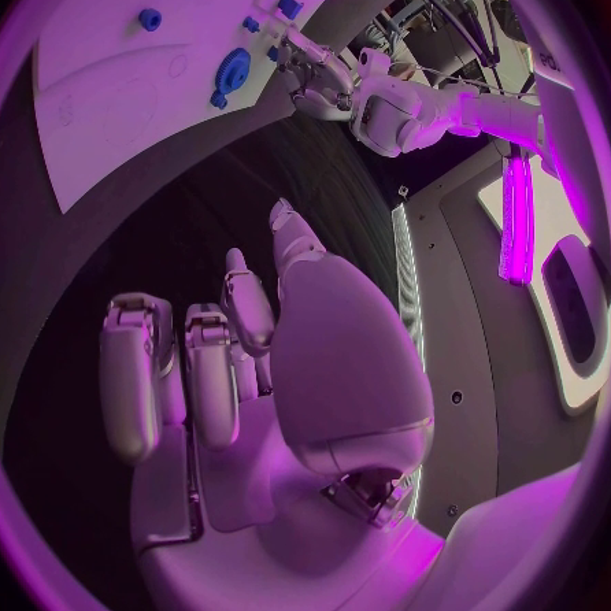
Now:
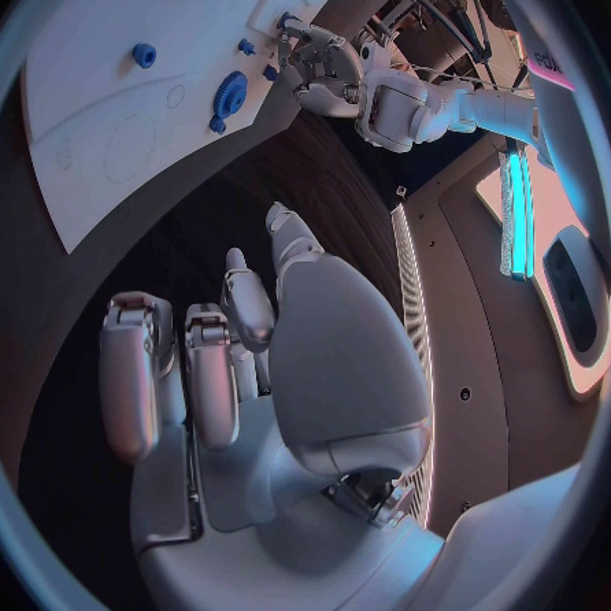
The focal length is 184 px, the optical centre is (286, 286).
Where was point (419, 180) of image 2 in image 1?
[422, 181]
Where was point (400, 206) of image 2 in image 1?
[401, 206]
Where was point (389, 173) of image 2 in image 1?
[391, 172]
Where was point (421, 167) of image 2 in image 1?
[424, 169]
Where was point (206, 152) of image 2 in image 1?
[206, 128]
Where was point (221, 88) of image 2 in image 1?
[224, 63]
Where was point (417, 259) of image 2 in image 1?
[415, 261]
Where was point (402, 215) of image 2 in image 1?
[402, 215]
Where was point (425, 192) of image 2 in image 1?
[427, 194]
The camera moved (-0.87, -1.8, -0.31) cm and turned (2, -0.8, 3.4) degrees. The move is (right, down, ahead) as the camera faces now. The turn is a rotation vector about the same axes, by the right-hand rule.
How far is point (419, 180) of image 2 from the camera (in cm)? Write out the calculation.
Same point in image 1: (422, 181)
Lens distortion: too large to triangulate
Estimated depth ≈ 212.2 cm
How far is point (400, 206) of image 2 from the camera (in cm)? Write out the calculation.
Same point in image 1: (401, 206)
Lens distortion: too large to triangulate
Estimated depth ≈ 234.7 cm
